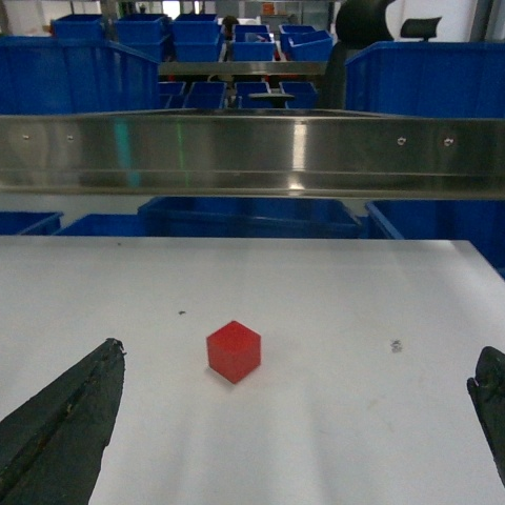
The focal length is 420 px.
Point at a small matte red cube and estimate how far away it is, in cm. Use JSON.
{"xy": [233, 350], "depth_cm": 35.8}
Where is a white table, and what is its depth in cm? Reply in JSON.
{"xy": [357, 304], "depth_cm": 47.4}
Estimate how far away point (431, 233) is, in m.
1.100
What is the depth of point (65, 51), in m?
0.923
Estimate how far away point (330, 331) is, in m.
0.432
